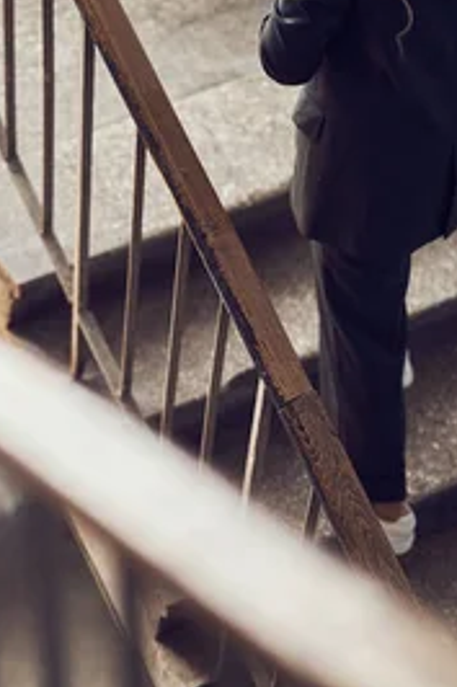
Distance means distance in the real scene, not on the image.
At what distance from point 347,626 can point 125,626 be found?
41 centimetres

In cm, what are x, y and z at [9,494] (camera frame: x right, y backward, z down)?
(-18, -167, 13)

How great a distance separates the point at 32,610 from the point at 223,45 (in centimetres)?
357

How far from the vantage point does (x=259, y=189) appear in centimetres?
469

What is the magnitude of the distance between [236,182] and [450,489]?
86 cm

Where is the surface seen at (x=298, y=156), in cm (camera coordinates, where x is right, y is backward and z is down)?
(13, -365, -34)

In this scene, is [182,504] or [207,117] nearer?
[182,504]

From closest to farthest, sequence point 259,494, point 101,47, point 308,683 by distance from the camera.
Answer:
point 308,683
point 101,47
point 259,494

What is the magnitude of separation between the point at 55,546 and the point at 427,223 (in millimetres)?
2211

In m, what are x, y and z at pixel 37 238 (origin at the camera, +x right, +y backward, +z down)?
(-0.43, -4.54, -0.24)

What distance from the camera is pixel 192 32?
16.7 feet

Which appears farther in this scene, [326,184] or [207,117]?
[207,117]

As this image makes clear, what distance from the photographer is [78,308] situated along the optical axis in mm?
4013

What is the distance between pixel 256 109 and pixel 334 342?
109cm

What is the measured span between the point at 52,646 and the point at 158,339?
295cm

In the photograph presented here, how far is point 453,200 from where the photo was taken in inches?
143

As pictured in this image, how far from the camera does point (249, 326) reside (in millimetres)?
3233

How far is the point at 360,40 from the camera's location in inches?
132

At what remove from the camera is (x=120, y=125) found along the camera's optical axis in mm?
4791

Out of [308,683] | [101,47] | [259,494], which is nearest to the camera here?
[308,683]

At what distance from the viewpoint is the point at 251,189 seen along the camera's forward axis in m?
4.69

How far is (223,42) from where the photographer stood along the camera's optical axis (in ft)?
16.6

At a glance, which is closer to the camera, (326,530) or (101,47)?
(101,47)
